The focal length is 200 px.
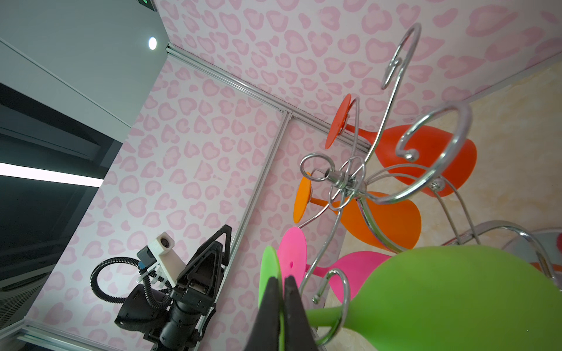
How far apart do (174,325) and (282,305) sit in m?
0.369

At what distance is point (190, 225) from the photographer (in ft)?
2.531

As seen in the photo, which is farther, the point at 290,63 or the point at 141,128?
the point at 141,128

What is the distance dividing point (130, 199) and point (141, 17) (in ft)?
6.582

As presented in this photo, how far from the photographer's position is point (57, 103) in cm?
154.5

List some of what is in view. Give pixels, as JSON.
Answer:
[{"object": "hook", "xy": [346, 297]}]

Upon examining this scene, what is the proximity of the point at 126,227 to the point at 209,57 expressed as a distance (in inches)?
27.46

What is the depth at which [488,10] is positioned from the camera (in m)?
0.350

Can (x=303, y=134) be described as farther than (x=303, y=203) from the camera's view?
Yes

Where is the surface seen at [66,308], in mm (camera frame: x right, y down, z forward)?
(-720, 416, 661)

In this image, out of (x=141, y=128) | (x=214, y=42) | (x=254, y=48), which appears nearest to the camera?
(x=254, y=48)

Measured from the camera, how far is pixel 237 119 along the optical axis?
850mm

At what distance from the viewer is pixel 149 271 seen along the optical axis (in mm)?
333

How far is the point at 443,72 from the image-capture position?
1.565 ft

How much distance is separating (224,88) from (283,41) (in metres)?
0.368

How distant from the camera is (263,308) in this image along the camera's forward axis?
72mm

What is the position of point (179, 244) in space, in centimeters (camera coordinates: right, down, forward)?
(-38.5, 24.6, 75.6)

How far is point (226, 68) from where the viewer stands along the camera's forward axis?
81.6cm
